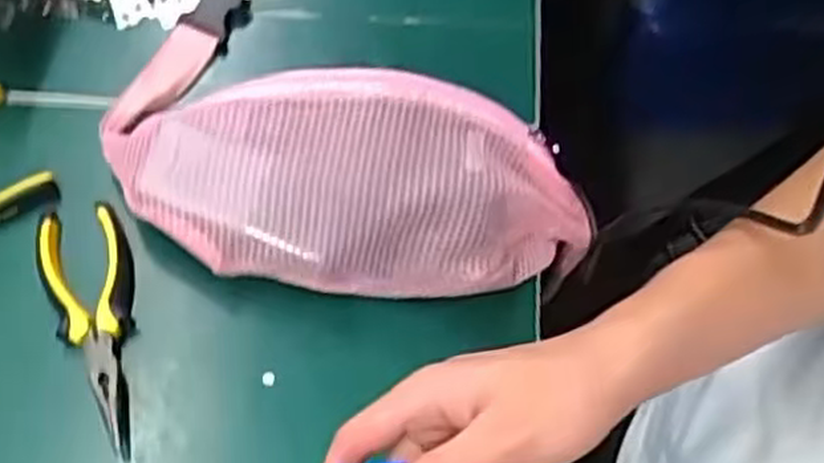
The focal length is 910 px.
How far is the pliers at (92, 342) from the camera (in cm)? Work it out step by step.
Opposite edges: (95, 209), (131, 432)
Real span across the view ≈ 13.7 cm
Span in pixels = √((131 − 95)² + (432 − 209)²) = 226 px
Depth = focal length × real span / span in pixels = 910 × 13.7 / 226 = 55.2 cm
